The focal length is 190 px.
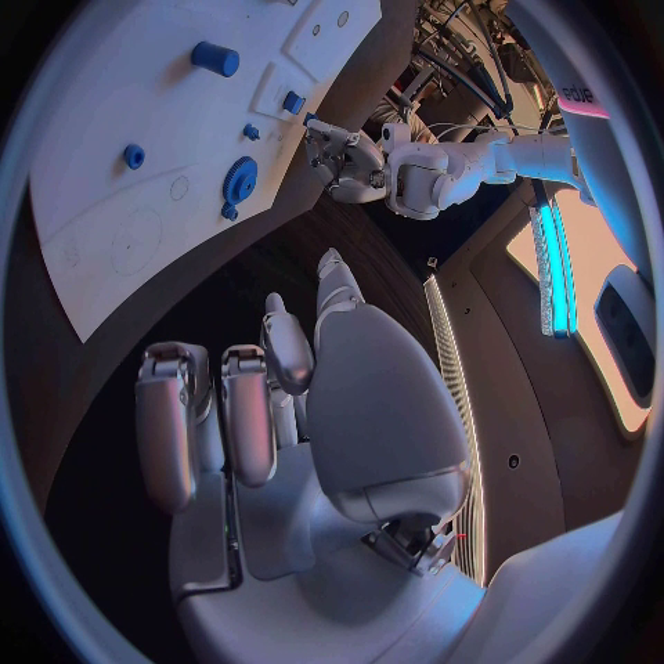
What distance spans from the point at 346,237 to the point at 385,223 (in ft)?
3.348

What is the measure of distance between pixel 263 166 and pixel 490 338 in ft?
6.486

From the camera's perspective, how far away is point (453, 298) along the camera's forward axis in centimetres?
199.2

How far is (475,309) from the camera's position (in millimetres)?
1626

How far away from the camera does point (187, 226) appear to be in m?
0.182

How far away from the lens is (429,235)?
2.253 metres

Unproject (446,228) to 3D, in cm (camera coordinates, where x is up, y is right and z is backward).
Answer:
(118.1, 170.4, -218.2)

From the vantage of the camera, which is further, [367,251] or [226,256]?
[367,251]

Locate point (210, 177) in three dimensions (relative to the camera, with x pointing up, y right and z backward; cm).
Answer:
(14.8, -13.8, -16.8)

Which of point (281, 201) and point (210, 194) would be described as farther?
point (281, 201)

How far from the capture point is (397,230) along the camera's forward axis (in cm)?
228.1

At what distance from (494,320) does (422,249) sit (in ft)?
4.314

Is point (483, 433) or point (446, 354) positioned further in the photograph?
point (446, 354)

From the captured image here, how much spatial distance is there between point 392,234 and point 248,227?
7.831ft

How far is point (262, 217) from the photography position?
39.6 cm

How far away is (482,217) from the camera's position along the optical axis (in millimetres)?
2019

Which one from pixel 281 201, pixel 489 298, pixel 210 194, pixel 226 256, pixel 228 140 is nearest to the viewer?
pixel 228 140

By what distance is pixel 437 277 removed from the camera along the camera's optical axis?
241.0 centimetres

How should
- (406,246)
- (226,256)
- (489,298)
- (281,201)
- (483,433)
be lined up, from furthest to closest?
(406,246), (489,298), (483,433), (281,201), (226,256)

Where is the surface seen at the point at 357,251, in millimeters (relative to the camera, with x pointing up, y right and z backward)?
(596, 284, -1633)

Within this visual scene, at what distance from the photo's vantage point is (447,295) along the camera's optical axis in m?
2.090

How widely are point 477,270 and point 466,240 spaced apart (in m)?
0.668

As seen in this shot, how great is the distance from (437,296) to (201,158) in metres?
2.671
